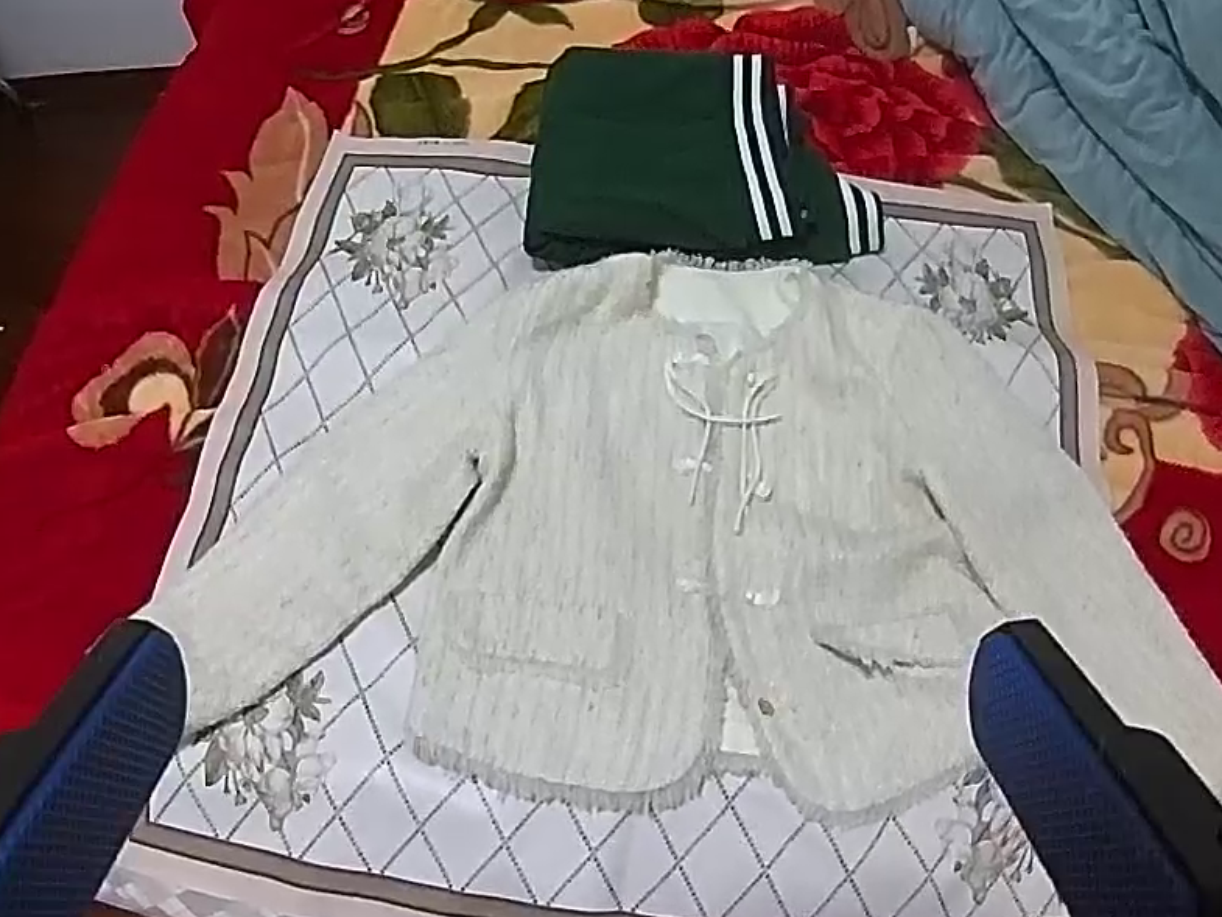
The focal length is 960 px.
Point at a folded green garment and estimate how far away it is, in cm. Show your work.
Position in the image: (676, 178)
Opposite edges: (531, 158), (825, 158)
Apparent size = 825 - 531 = 294 px
Real size: about 31.1 cm
Depth = focal length * real size / apparent size = 960 * 31.1 / 294 = 101.6 cm
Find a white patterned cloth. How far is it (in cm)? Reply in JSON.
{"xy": [318, 290], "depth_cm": 96.2}
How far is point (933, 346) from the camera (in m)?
0.870
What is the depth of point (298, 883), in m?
0.625
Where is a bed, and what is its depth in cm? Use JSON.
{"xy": [21, 475], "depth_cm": 81.9}
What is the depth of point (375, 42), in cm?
121.1
